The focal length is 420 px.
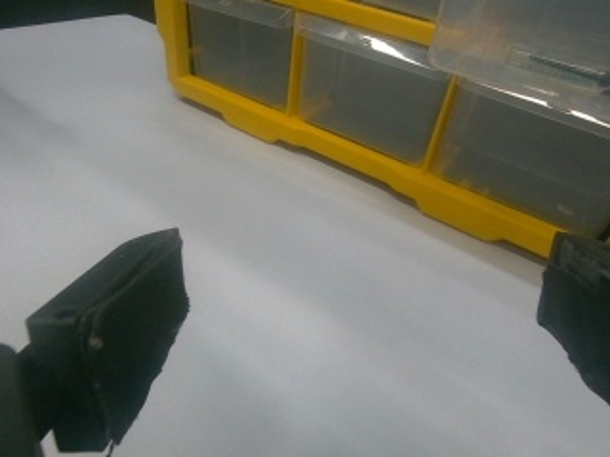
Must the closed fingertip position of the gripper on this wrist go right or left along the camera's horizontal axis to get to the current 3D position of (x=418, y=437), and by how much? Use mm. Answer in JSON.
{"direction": "right", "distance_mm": 35}

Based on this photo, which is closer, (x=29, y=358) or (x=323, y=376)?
(x=29, y=358)

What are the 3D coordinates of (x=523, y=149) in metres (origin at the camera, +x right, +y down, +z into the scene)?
(0.133, -0.048, 0.247)

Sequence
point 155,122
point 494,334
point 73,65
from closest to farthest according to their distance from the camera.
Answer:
point 494,334
point 155,122
point 73,65

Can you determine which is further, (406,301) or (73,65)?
(73,65)

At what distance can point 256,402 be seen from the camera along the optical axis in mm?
176

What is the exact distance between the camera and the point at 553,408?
18.7 cm

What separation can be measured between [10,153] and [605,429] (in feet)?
1.294

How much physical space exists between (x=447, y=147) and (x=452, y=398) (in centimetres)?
16.2

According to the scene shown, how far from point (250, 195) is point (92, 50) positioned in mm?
333

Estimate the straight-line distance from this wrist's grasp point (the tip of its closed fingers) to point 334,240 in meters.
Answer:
0.152

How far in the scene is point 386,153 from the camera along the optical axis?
307mm

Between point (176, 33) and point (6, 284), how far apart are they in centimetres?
25.0

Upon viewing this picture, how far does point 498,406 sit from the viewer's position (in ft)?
0.606

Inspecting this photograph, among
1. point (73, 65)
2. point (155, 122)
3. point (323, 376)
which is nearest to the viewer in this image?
point (323, 376)

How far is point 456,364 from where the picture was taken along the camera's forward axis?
7.90 inches

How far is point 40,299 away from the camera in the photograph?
0.678ft

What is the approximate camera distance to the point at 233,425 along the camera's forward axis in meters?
0.168

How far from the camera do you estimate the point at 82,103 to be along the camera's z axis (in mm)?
376

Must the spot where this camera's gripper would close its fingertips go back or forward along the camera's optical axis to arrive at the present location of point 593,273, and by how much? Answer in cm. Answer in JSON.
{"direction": "back", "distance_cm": 4.0}

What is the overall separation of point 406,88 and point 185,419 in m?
0.230

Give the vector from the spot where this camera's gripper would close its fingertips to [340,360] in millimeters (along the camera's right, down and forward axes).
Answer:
(4, 56, 84)

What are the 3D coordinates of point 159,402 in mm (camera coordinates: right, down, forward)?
(-60, 72, 172)

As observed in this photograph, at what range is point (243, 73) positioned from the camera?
13.83 inches

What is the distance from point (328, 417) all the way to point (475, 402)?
6.9 cm

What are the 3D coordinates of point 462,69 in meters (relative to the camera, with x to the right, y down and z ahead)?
(0.068, -0.069, 0.175)

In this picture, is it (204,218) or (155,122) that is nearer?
(204,218)
